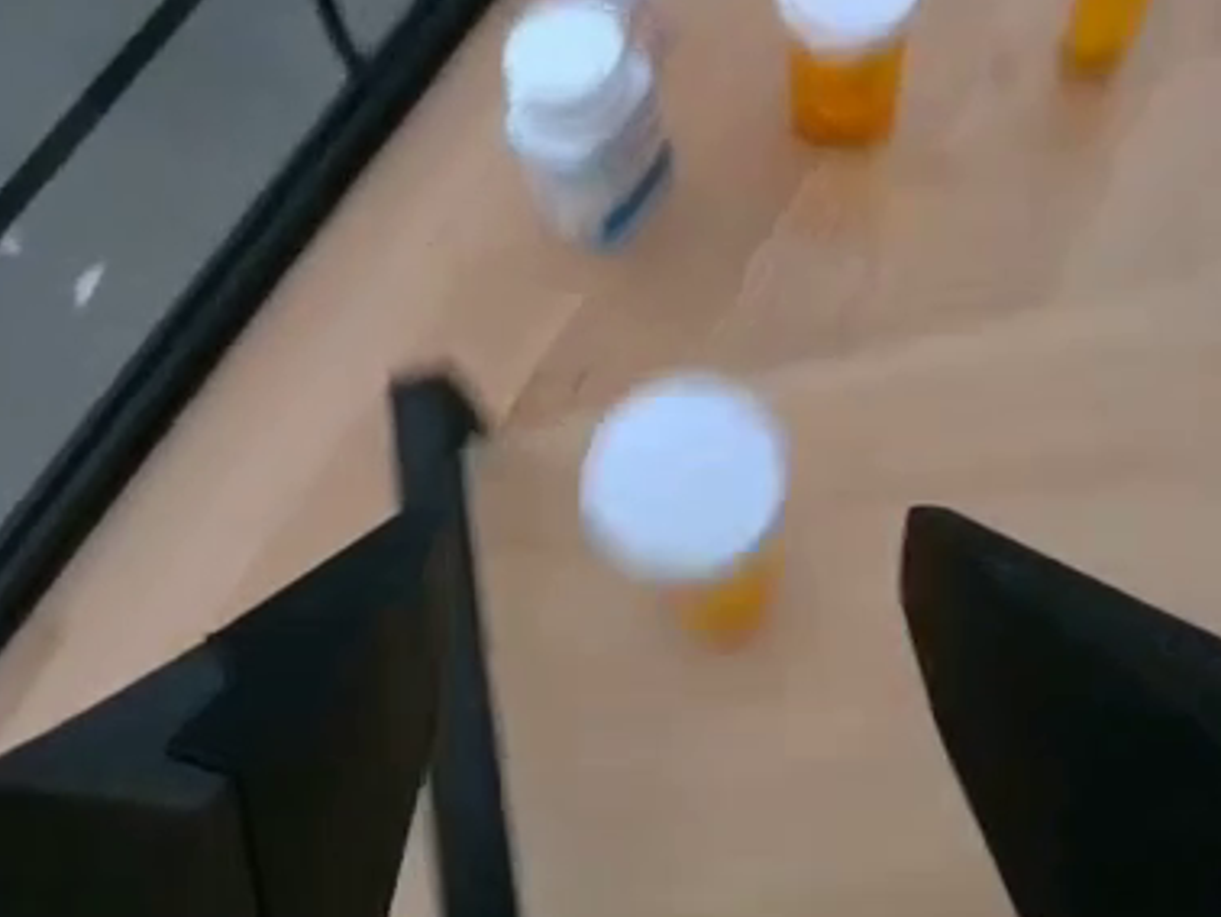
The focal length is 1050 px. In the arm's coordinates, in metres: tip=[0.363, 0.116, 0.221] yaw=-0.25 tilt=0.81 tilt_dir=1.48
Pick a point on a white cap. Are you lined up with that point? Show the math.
White cap: at (683, 485)
Going straight down, the gripper lands at: (700, 605)
Error right in the image ≈ -0.001 m
Error up in the image ≈ 0.014 m
Image right, in the arm's axes = (cos(yaw), sin(yaw)) = (cos(-0.25), sin(-0.25)) = (0.969, -0.247)
Image up, in the arm's axes = (-sin(yaw), cos(yaw)) = (0.247, 0.969)
Move = error right × image right + error up × image up = -0.001 × (0.969, -0.247) + 0.014 × (0.247, 0.969) = (0.002, 0.014) m
New position = tip + move = (0.363, 0.116) + (0.002, 0.014) = (0.365, 0.130) m
Distance to move = √(0.002² + 0.014²) = 0.014 m
Lined up (within 0.02 m)? 0.014 < 0.02, so yes
